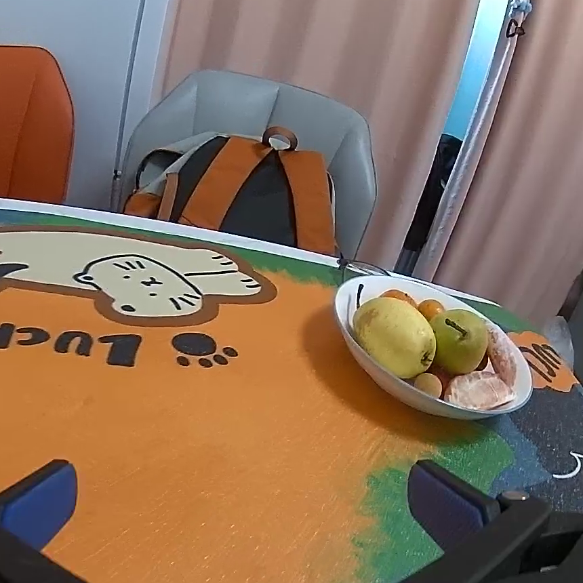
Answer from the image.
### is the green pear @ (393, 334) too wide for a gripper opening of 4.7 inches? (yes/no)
No

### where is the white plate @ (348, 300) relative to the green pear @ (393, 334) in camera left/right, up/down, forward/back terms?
Left 0.9 inches, up 1.3 inches and forward 2.6 inches

